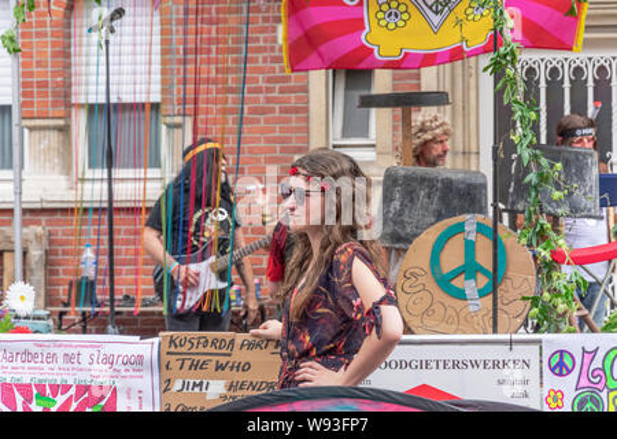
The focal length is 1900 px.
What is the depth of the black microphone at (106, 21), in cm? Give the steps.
Edge pixels: (88, 32), (123, 7)
Actual size across the line of sight: about 24.4 cm
Size in the image = sqrt((123 - 88)^2 + (32 - 7)^2) = 43 px
Depth = focal length * actual size / size in the image = 1900 * 24.4 / 43 = 1078.1 cm
